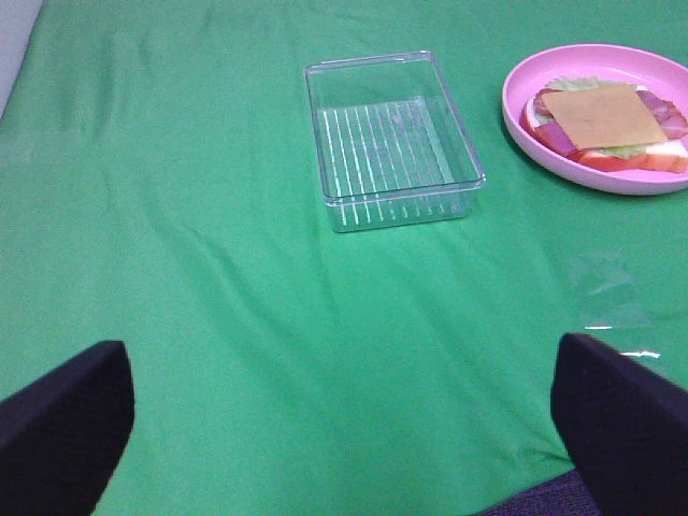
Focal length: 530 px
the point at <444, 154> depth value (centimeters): 51.1
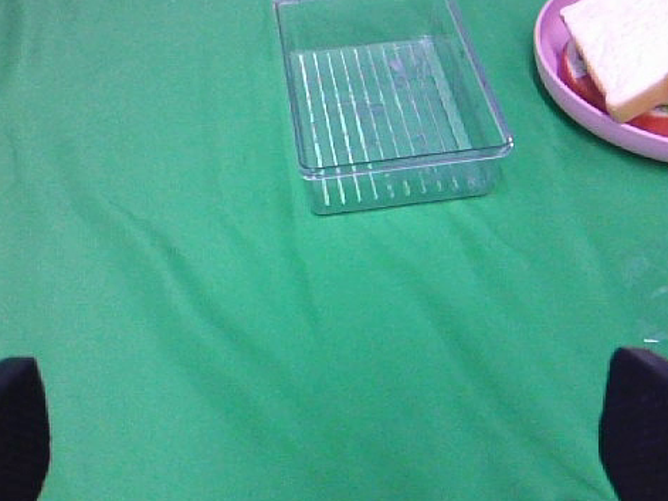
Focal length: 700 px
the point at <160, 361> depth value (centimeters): 39.7
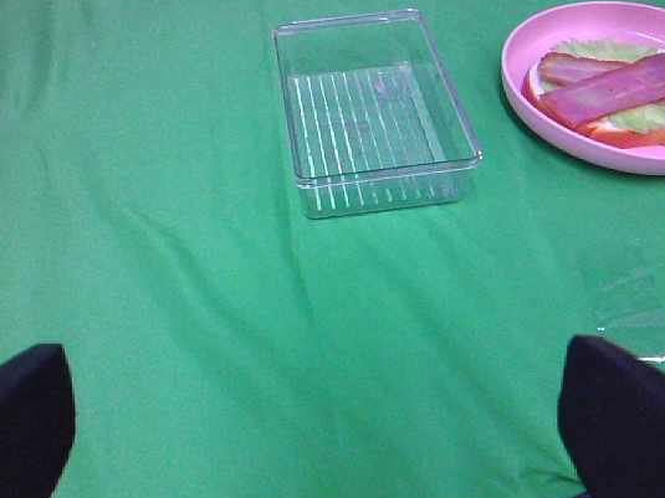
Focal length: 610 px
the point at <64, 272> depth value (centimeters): 43.1
